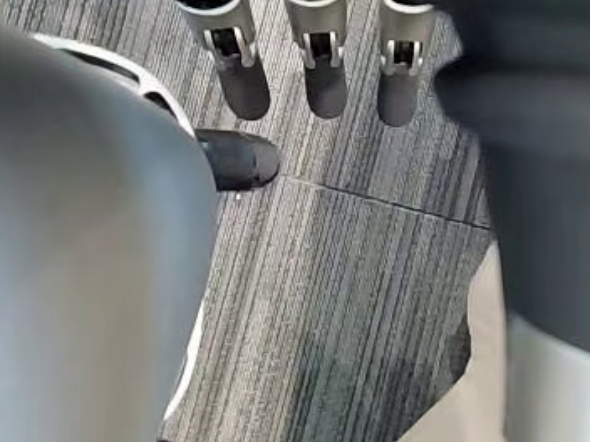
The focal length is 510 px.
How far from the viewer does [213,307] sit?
59.3cm

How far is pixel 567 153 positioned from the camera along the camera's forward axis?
4.8 centimetres

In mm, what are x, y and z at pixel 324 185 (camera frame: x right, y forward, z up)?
(35, 594, 43)

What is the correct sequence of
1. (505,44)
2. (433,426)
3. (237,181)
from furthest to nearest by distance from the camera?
(237,181) > (433,426) > (505,44)

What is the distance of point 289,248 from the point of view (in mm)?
597

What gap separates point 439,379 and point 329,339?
152mm

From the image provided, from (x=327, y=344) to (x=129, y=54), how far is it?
39.7 cm

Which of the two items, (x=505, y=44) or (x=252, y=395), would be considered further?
(x=252, y=395)

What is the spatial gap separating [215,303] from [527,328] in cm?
54.9

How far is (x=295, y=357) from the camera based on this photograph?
611mm

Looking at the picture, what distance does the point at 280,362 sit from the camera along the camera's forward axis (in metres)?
0.609

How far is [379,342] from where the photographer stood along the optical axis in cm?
62.3

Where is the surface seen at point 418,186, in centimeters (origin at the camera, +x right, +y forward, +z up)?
(15.1, 60.8, 4.2)

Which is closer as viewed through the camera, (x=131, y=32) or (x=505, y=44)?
(x=505, y=44)

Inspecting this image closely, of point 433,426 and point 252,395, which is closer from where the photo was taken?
point 433,426

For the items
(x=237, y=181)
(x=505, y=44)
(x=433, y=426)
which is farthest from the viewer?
(x=237, y=181)

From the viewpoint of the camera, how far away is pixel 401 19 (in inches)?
5.16

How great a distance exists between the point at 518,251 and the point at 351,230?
1.794 feet

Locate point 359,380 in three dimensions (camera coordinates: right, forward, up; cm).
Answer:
(7.9, 62.4, -19.1)

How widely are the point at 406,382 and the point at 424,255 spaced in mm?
157

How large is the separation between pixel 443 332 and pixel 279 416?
0.220m

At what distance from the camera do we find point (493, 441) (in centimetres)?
38.9

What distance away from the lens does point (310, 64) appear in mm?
172
